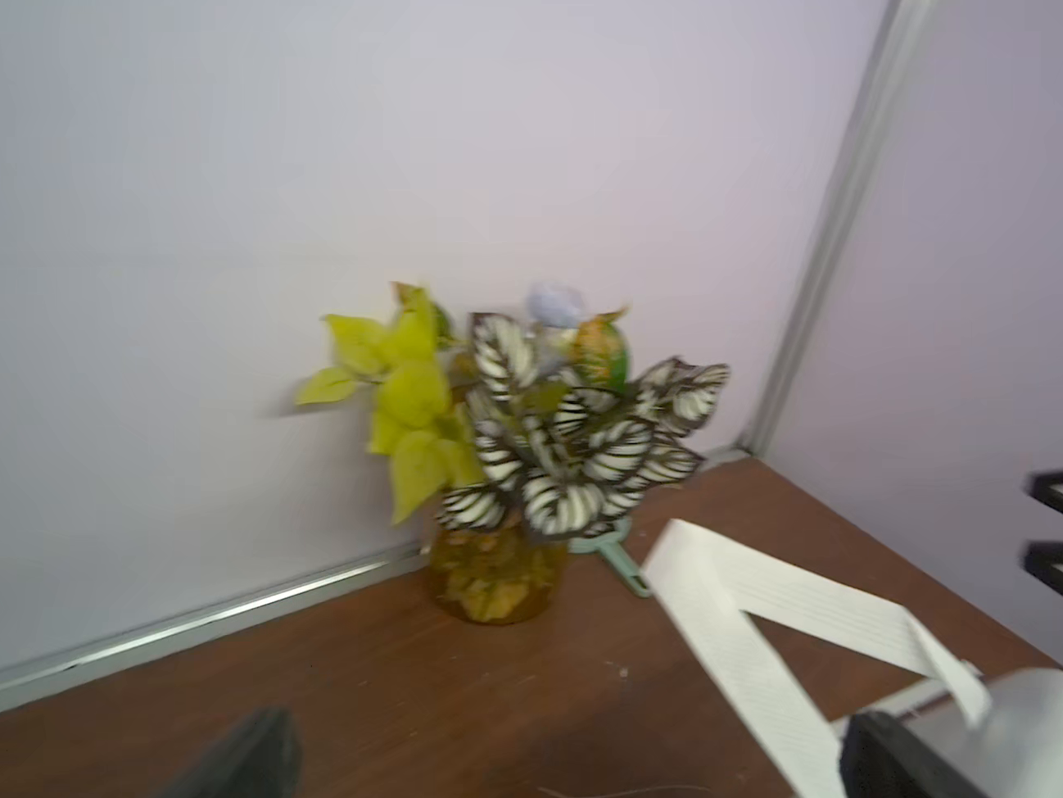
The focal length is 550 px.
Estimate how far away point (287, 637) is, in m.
0.475
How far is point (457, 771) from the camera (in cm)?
40.5
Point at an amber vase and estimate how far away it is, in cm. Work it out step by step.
Location: (494, 576)
Endpoints: (429, 584), (567, 559)
Apparent span = √((567 - 429)² + (584 - 559)²) = 140 px
True span ≈ 13.3 cm
Depth = focal length × true span / apparent span = 550 × 13.3 / 140 = 52.2 cm
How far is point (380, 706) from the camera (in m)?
0.436
